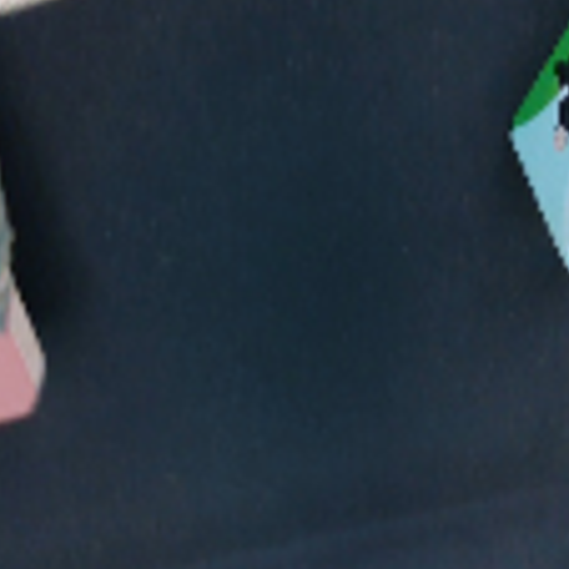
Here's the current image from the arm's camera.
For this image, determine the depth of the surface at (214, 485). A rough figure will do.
Around 27 cm.
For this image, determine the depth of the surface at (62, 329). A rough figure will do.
Around 23 cm.
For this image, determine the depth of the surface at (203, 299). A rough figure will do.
Around 23 cm.
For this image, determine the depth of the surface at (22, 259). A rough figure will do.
Around 22 cm.
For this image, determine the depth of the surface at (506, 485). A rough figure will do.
Around 28 cm.
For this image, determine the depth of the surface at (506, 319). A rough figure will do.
Around 24 cm.
